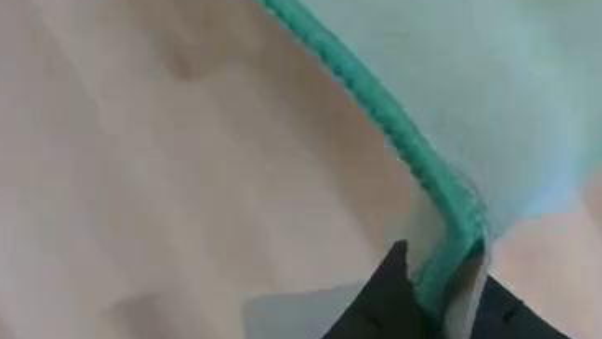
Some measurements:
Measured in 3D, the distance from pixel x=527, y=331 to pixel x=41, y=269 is 26.7 cm.
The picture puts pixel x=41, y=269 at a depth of 27.9 cm.
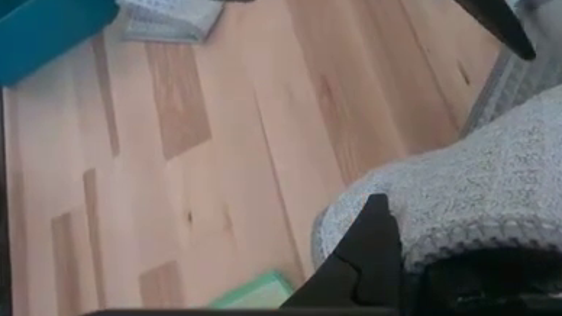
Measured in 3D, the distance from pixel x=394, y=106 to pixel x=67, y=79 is 32.0 cm.
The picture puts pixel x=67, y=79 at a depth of 45.7 cm.
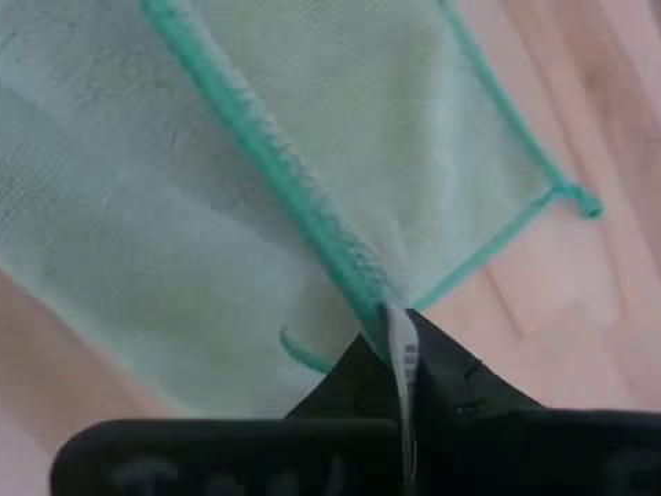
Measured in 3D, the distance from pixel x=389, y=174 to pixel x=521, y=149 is 6.1 cm.
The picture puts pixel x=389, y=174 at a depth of 17.8 cm.
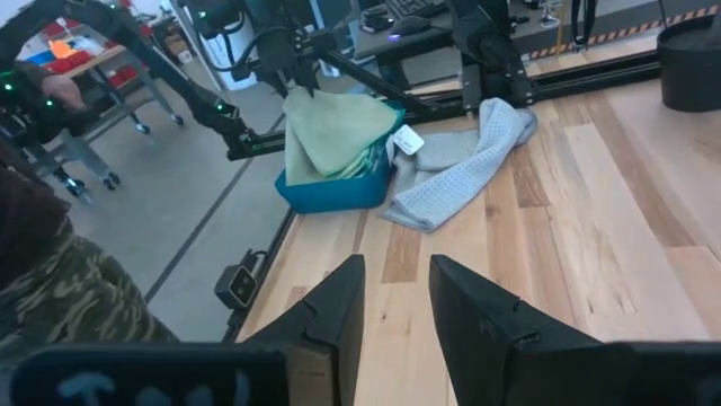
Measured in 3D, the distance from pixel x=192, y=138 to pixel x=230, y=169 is 120.0 cm.
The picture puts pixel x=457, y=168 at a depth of 54.5 cm.
